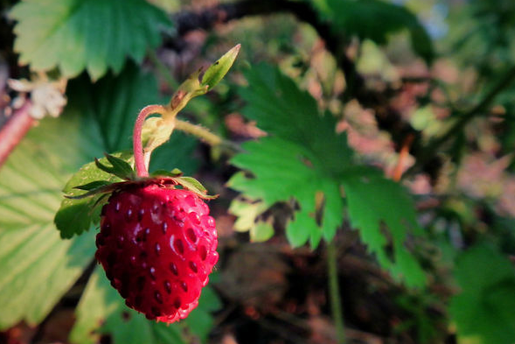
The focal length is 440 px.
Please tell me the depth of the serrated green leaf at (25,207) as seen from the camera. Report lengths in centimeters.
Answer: 7.3 centimeters.
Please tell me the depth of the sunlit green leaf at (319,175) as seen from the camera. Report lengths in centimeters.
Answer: 6.4 centimeters.
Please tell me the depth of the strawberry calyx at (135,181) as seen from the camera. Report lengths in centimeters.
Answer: 4.7 centimeters.
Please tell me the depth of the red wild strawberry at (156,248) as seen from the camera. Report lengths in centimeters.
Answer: 4.7 centimeters.
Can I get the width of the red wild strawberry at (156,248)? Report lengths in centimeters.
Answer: 1.3 centimeters.
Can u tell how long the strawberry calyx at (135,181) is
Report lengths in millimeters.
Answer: 16 millimeters.
